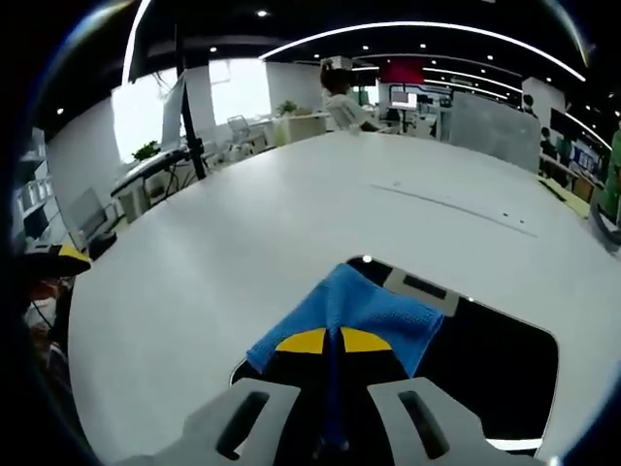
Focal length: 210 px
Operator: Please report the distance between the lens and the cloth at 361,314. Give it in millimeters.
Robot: 118 millimeters
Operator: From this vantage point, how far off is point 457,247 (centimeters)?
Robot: 19.0 centimeters
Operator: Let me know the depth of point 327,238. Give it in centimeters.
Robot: 22.5 centimeters
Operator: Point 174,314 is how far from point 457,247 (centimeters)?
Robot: 30.1 centimeters
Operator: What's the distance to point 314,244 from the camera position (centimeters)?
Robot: 21.8 centimeters
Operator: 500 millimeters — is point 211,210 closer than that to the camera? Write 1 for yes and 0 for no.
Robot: 1
